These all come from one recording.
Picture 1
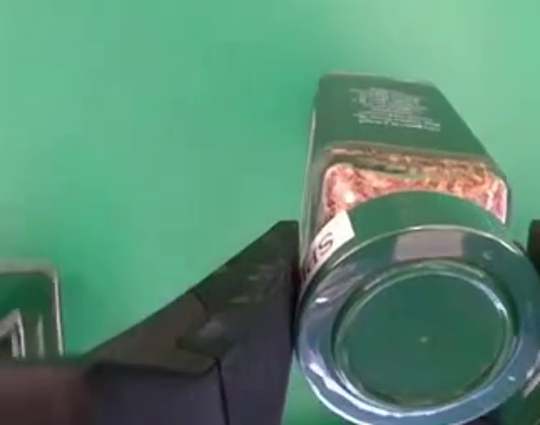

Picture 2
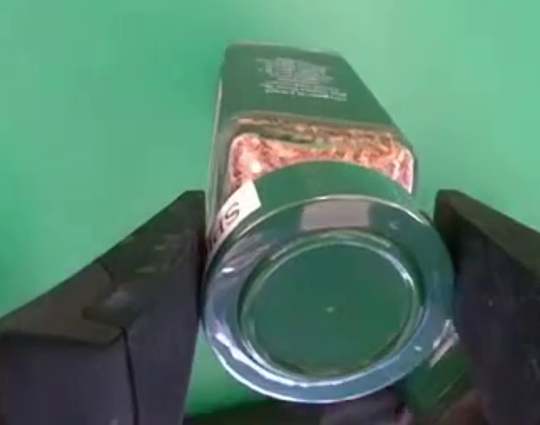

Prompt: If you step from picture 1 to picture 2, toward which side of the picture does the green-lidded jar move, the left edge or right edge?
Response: Left edge.

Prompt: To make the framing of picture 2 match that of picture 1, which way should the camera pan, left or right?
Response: Left.

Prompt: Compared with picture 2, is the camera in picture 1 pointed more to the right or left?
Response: Left.

